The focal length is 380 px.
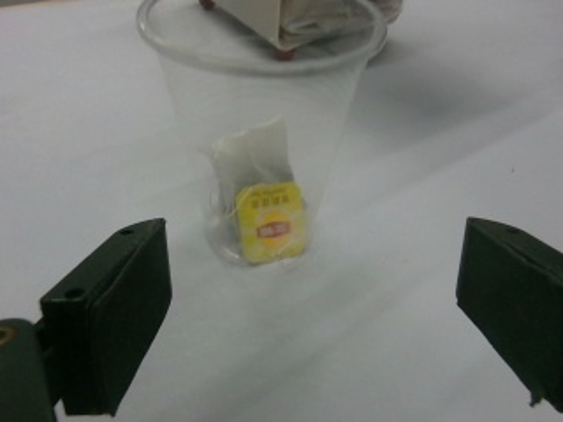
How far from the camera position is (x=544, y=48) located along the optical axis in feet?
1.125

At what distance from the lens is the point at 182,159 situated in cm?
20.8

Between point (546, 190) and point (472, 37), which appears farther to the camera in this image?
point (472, 37)

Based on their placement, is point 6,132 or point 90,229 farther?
point 6,132

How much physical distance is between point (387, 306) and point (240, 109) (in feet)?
0.328

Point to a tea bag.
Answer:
[257, 194]

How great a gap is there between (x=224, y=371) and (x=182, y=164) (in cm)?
11.4

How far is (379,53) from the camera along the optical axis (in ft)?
1.028

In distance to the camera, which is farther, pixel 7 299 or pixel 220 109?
pixel 7 299

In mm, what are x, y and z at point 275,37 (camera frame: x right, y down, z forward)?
(-4, -122, 268)

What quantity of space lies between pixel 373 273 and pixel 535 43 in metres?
0.324

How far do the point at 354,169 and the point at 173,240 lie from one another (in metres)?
0.104

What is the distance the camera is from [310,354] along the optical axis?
0.453ft

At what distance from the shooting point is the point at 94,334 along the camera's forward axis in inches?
2.54

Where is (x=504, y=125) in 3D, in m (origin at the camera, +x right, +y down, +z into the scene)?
(0.147, -0.057, 0.250)

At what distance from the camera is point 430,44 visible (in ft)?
1.090

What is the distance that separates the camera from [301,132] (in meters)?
0.109

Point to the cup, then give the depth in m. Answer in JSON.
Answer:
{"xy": [264, 113], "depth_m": 0.100}

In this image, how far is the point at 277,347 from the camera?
0.139 metres
